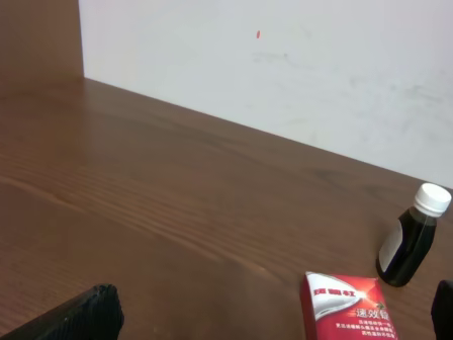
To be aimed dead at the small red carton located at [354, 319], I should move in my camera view down.
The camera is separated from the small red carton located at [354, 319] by 25.8 centimeters.
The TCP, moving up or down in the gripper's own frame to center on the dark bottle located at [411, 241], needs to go 12.4 centimeters down.
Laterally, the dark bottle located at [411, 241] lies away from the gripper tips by 14.2 centimeters right.
